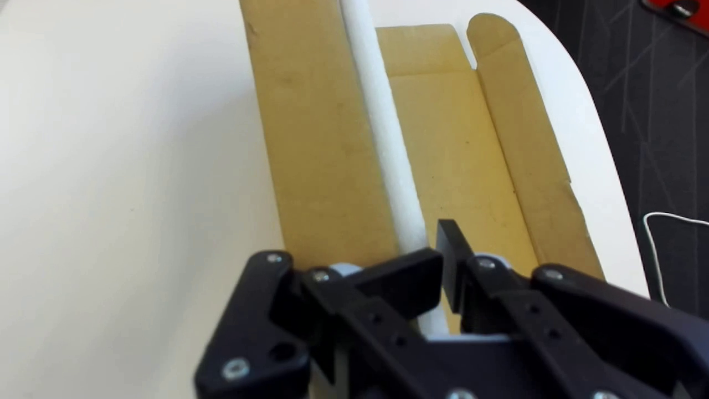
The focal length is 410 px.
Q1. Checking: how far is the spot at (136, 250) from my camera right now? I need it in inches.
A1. 10.2 inches.

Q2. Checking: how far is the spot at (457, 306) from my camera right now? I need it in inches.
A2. 3.9 inches.

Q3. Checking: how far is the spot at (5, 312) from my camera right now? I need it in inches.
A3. 9.2 inches.

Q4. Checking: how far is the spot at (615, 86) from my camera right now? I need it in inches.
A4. 63.6 inches.

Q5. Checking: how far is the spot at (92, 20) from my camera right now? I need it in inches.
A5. 11.6 inches.

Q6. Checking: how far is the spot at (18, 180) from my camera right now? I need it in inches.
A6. 10.0 inches.

